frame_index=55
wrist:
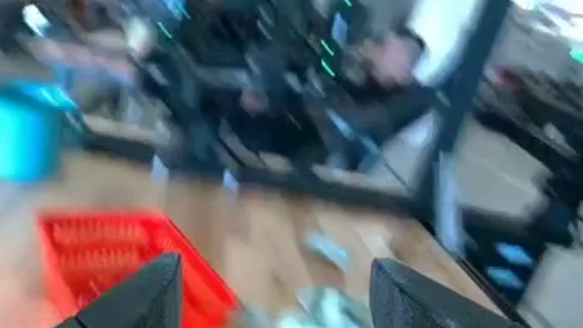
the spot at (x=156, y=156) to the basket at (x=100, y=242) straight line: 34.7 cm
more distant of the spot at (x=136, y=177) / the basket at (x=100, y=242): the spot at (x=136, y=177)
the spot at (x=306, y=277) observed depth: 52.6 cm
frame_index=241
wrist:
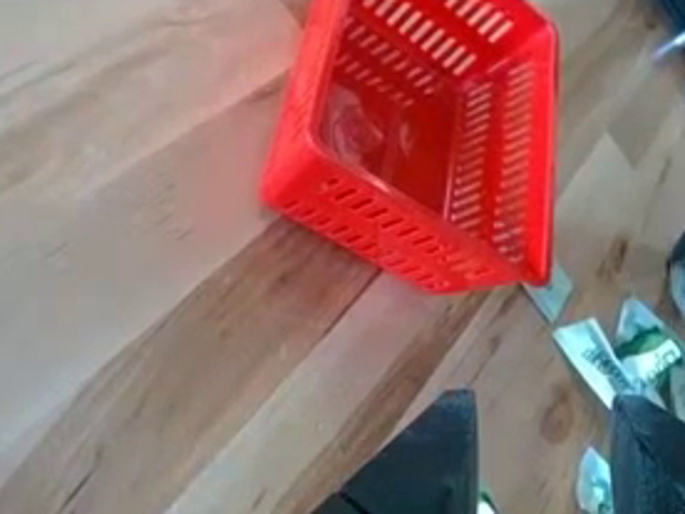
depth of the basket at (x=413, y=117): 38.2 cm
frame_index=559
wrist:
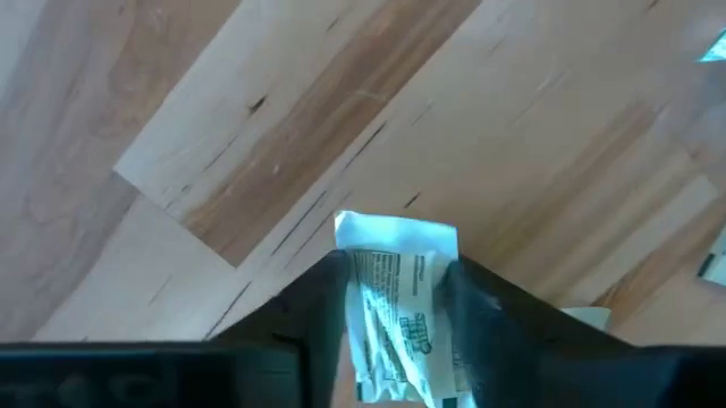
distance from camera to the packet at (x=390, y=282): 9.9 cm
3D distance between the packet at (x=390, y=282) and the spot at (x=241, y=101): 6.2 cm
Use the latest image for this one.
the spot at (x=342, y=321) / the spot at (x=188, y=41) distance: 8.1 cm
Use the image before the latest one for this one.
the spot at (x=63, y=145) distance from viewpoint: 27.5 cm
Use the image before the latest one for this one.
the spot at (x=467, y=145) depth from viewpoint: 38.2 cm
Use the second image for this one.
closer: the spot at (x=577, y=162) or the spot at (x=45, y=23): the spot at (x=45, y=23)
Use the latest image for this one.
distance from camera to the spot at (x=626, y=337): 11.5 cm
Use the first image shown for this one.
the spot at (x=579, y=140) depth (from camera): 81.9 cm
